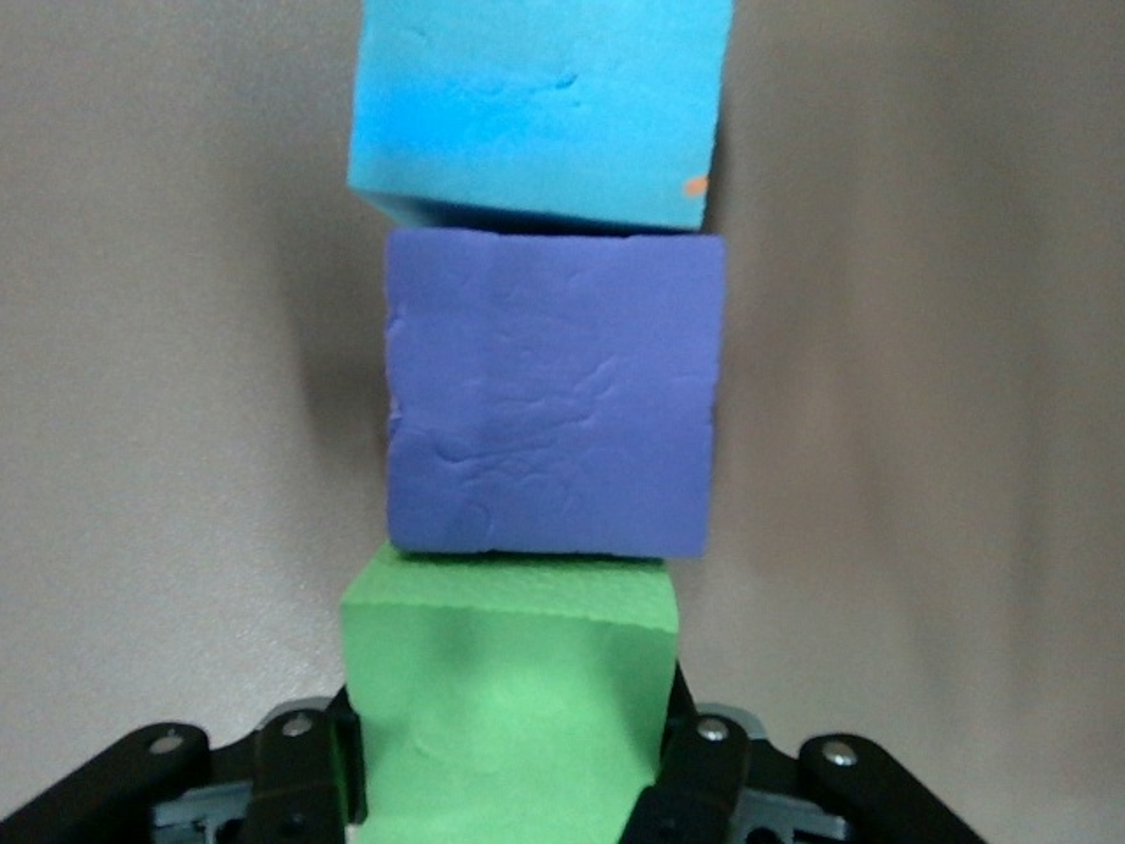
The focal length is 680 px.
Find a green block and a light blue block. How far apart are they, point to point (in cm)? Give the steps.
Green block: pixel (512, 711), depth: about 12.1 cm
Light blue block: pixel (542, 106), depth: about 11.4 cm
Difference in the image plane: about 10.5 cm
Depth difference = 12.1 - 11.4 = 0.7 cm
Straight-line distance = sqrt(difference in the image plane^2 + depth difference^2) = sqrt(10.5^2 + 0.7^2) = 10.5 cm
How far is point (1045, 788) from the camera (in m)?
0.227
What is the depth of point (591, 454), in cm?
12.5
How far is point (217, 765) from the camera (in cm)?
11.0
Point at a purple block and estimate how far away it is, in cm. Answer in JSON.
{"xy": [552, 396], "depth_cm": 12.2}
